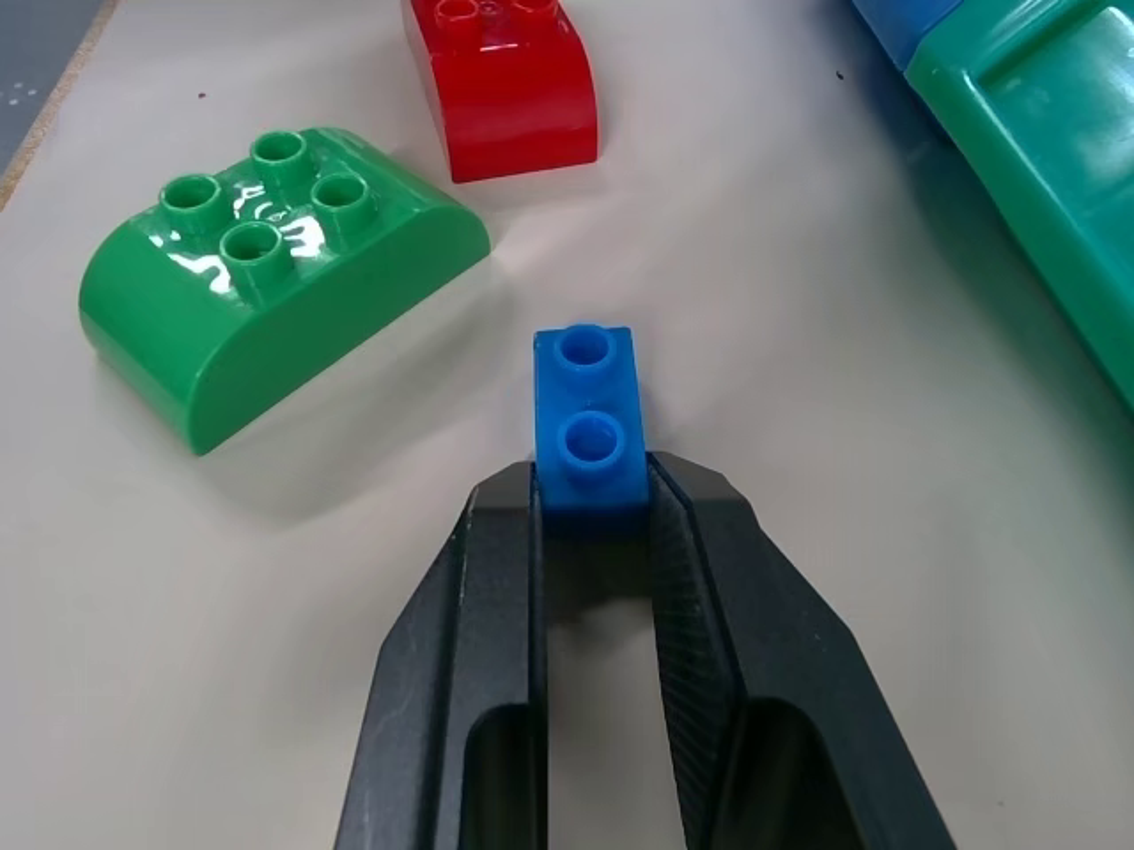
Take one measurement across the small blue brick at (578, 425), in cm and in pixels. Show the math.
Real size ≈ 1.4 cm
Opposite edges: (536, 429), (640, 420)
Size in the image = √((640 - 536)² + (429 - 420)²) = 104 px
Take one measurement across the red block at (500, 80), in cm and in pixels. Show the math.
Real size ≈ 3.1 cm
Opposite edges: (429, 91), (589, 67)
Size in the image = √((589 - 429)² + (91 - 67)²) = 162 px
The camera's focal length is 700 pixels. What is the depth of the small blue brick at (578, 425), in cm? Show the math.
Depth = focal length · real size / size in the image = 700 · 1.4 / 104 = 9.4 cm
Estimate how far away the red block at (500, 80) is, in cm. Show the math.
Depth = focal length · real size / size in the image = 700 · 3.1 / 162 = 13.4 cm
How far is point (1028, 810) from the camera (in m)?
0.084
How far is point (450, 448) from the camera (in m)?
0.112
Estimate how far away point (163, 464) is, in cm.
11.0
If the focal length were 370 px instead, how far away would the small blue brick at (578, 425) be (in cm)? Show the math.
Depth = focal length · real size / size in the image = 370 · 1.4 / 104 = 5.0 cm
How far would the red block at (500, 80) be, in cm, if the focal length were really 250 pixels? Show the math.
Depth = focal length · real size / size in the image = 250 · 3.1 / 162 = 4.8 cm
